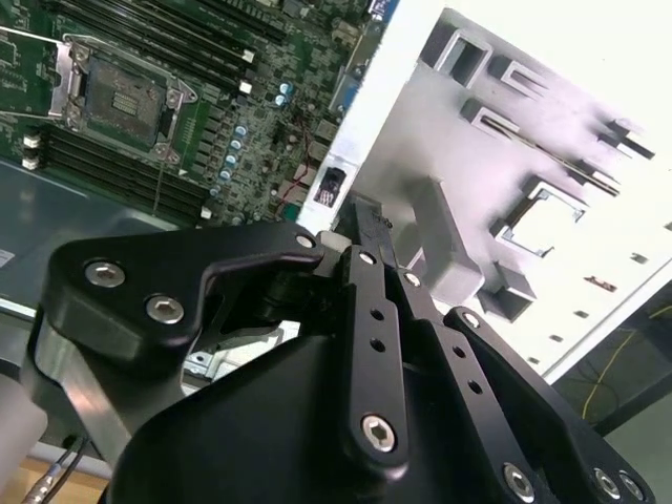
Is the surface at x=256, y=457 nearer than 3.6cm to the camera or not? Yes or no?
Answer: no
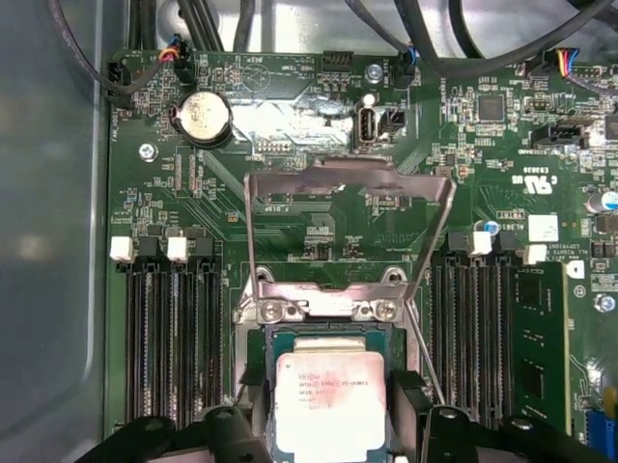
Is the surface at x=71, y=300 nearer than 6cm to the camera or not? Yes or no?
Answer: no
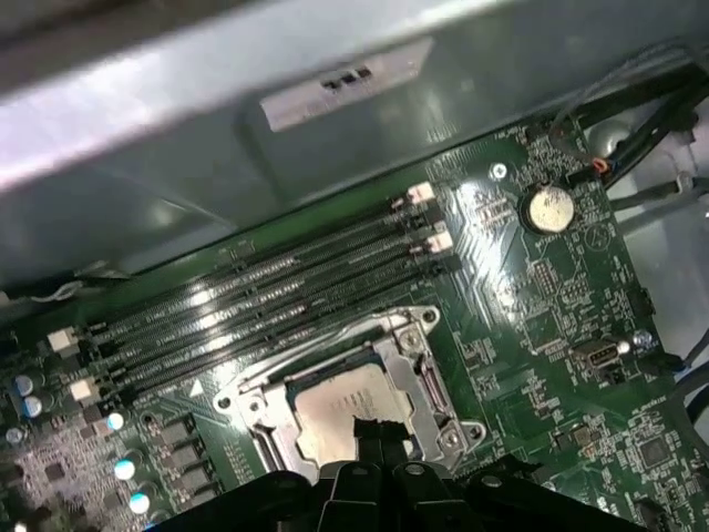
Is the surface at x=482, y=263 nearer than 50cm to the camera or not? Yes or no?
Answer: yes
